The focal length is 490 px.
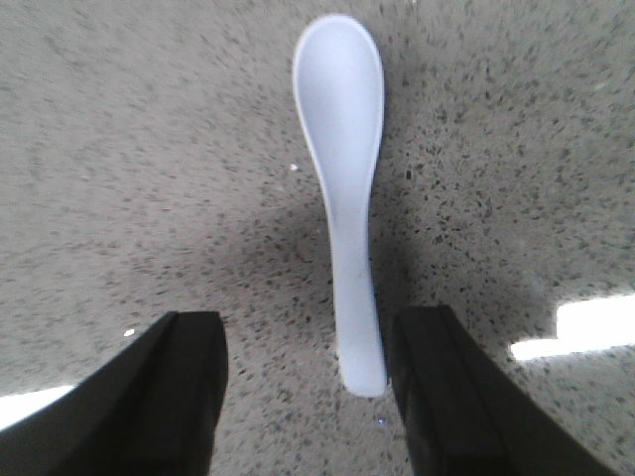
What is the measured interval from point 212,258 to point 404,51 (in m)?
0.127

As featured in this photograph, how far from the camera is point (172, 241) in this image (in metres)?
0.237

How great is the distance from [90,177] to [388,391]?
0.177 meters

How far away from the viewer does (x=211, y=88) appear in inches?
9.23

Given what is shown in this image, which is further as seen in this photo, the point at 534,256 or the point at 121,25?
the point at 121,25

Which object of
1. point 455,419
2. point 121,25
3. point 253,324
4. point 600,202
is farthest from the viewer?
point 121,25

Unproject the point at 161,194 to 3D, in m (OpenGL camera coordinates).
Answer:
(-0.070, 0.011, -0.240)

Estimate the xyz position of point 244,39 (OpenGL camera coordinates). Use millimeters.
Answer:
(-28, 83, -231)

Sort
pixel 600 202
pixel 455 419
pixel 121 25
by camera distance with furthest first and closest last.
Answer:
pixel 121 25
pixel 600 202
pixel 455 419

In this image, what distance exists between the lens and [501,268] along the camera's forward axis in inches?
7.69

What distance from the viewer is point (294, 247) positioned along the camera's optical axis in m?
0.220

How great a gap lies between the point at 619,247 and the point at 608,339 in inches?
1.37

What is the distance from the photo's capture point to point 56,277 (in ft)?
0.839

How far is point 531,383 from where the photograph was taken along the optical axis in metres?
0.191

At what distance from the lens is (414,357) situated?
9.0 cm

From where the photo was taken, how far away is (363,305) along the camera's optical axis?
0.196m

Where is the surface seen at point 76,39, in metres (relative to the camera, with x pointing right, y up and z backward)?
(-0.118, 0.092, -0.257)

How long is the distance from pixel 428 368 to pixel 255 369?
15.0cm

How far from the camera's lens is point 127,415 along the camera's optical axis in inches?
2.94

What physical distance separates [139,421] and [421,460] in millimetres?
45

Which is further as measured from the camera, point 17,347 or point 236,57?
point 17,347

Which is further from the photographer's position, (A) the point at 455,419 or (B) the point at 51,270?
(B) the point at 51,270
